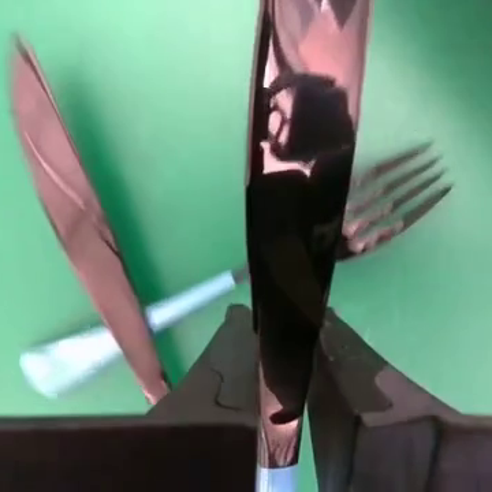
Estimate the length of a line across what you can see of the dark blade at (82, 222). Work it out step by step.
True size ≈ 1.8 cm
Opposite edges: (56, 234), (103, 213)
Apparent size = √((103 − 56)² + (234 − 213)²) = 51 px
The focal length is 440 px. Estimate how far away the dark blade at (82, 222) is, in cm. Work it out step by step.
Distance from the camera = focal length × true size / apparent size = 440 × 1.8 / 51 = 15.5 cm
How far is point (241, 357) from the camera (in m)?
0.08
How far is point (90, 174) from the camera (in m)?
0.17
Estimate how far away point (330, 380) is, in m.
0.08
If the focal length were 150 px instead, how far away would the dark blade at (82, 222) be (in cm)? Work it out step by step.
Distance from the camera = focal length × true size / apparent size = 150 × 1.8 / 51 = 5.3 cm
